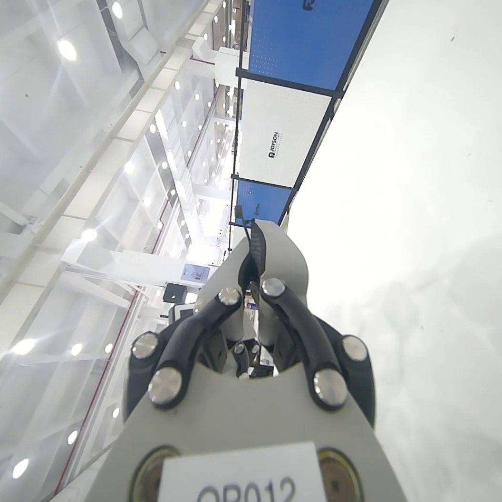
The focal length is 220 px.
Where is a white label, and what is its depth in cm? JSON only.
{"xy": [284, 473], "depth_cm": 4.6}
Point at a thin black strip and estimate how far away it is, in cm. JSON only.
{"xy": [244, 73], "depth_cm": 213.1}
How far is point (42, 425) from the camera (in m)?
3.403
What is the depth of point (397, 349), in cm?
17.3
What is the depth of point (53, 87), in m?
3.129
